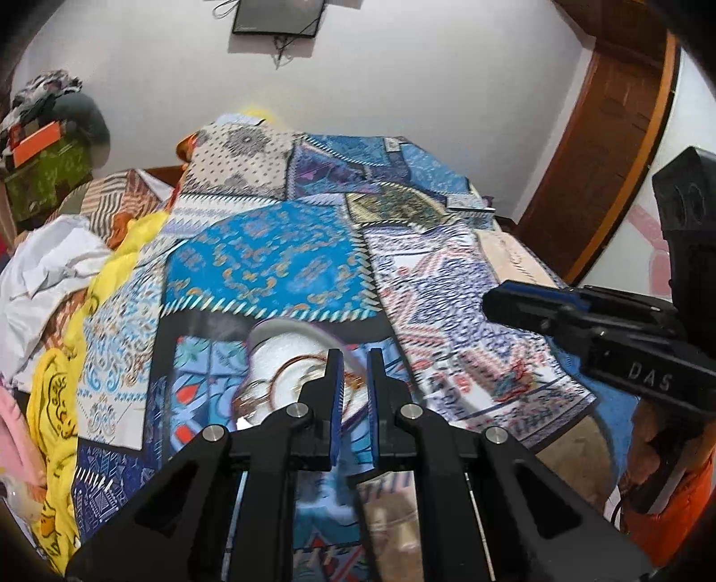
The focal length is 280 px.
(1) what is distance of the surface at 283,244 to the camera
In inches, please. No need to be exact. Tell me briefly.
Solution: 12in.
(2) Pick the farther one: the surface at 578,211 or the surface at 414,418. Answer in a sentence.
Solution: The surface at 578,211, it's more distant.
(3) Find the distance between the surface at 201,395 and the camera. In inches, please. No need to be exact. Tell me briefly.
Solution: Approximately 7in.
(4) So how far away from us is the surface at 554,207 in this picture (inches)? No need to be exact. Answer in a sentence.
Solution: I'd say 63in.
(5) How far from the surface at 283,244 is the surface at 201,395 (inches)? No need to be exact. Tell me briefly.
Solution: 7in or so.
(6) How far from the camera would you say the surface at 434,167 is (inches)? No need to be exact. Tell me briefly.
Solution: Around 29in.
